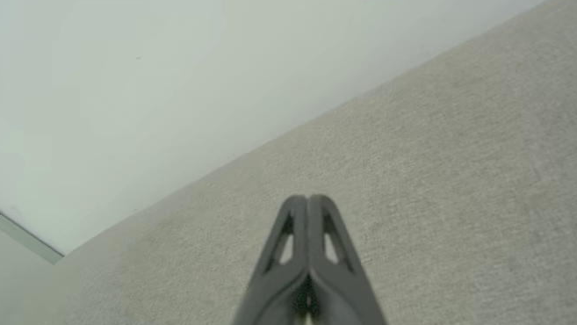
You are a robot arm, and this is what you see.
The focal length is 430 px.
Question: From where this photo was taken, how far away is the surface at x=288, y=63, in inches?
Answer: Roughly 26.0 in from the viewpoint.

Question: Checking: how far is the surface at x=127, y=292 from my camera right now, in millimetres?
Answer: Estimated at 447 mm.

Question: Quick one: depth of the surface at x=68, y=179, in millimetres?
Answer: Looks like 885 mm.

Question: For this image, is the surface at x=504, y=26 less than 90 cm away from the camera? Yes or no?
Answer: Yes

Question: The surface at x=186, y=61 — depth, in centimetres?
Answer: The camera is 68.6 cm from the surface at x=186, y=61.

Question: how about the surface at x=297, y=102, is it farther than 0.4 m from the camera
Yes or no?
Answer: Yes

